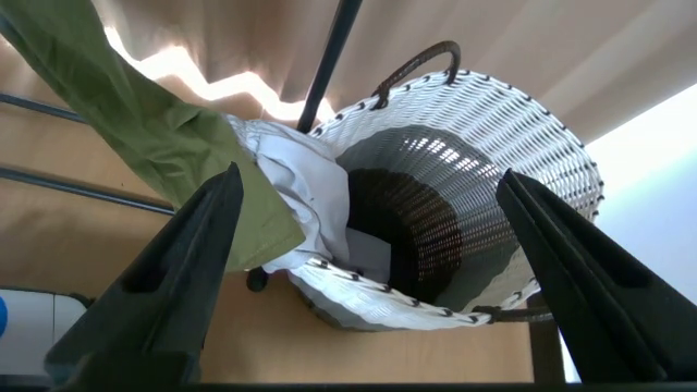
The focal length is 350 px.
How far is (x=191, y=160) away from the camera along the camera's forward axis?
295 mm

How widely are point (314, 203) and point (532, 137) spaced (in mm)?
433

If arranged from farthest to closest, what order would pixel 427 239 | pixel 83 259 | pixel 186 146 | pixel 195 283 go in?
pixel 427 239, pixel 83 259, pixel 186 146, pixel 195 283

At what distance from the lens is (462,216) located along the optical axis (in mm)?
787

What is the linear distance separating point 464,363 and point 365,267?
33.3cm

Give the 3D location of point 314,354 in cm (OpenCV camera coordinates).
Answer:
(-7.1, 32.6, 73.1)

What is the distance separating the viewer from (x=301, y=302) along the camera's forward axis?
75.8 cm

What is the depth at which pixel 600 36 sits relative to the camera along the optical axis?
25.40 inches

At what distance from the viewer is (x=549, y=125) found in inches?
22.29

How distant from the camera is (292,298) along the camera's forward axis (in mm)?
755

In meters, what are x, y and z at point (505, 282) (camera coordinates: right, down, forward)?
(0.222, 0.120, 0.496)

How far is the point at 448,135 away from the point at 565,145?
0.625ft

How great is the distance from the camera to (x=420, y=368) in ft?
2.602

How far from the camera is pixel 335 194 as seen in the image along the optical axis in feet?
1.266

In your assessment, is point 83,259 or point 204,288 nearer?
point 204,288

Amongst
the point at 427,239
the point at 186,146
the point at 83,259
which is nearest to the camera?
the point at 186,146

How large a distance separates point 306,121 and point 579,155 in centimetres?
44.8

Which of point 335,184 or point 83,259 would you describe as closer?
point 335,184

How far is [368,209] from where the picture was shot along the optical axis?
2.829 feet

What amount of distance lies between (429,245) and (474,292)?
0.303 m

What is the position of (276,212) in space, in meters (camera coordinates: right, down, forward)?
(-0.061, 0.013, 0.302)

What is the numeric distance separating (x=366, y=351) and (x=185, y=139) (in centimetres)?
63.6
